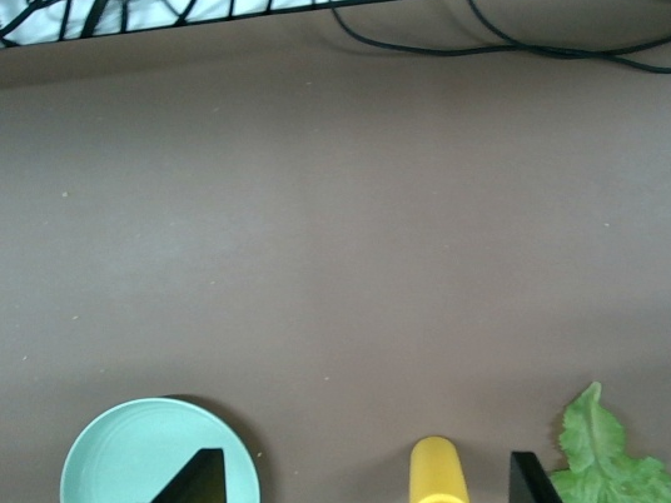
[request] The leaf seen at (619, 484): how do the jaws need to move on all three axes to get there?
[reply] 22.5 centimetres right, then 17.0 centimetres down, then 28.9 centimetres forward
